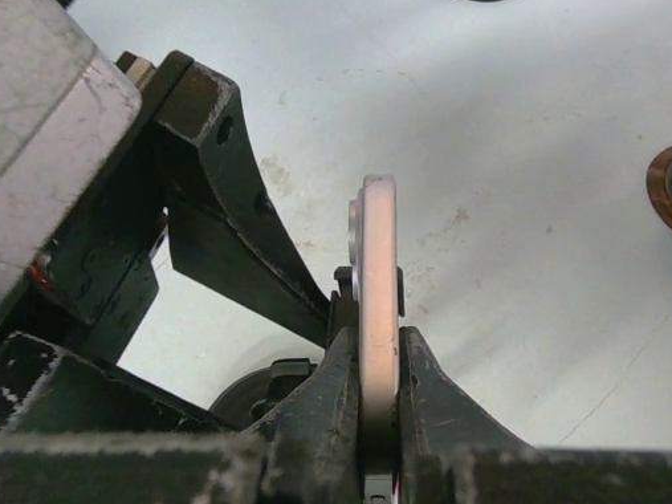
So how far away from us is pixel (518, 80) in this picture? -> The camera's distance to pixel (518, 80) comes out to 492 millimeters.
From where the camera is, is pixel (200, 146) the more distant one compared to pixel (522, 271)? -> no
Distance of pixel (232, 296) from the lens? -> The camera is separated from pixel (232, 296) by 210 millimeters.
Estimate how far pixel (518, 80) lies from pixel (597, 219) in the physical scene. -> The actual distance between pixel (597, 219) and pixel (518, 80) is close to 142 millimeters.
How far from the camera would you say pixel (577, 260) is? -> The distance between the lens and pixel (577, 260) is 428 millimeters.
